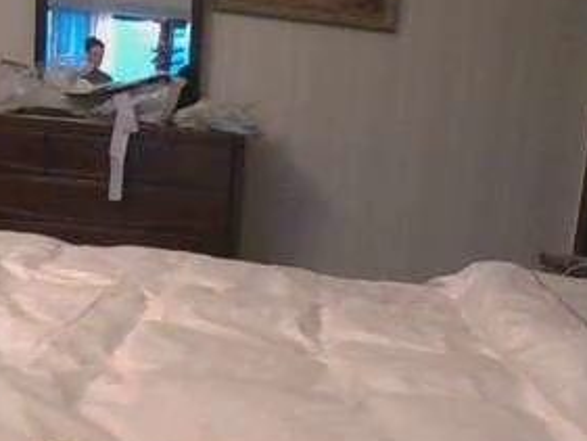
Point 291,243 has a depth from the camera of 3.86 meters.
Between point 358,222 and point 385,325, the more distant from the lens is point 358,222.
Given point 550,308 and point 201,80, the farther one from the lens is point 201,80.
Between point 498,435 and point 67,36, the one that comes first in depth is point 498,435.
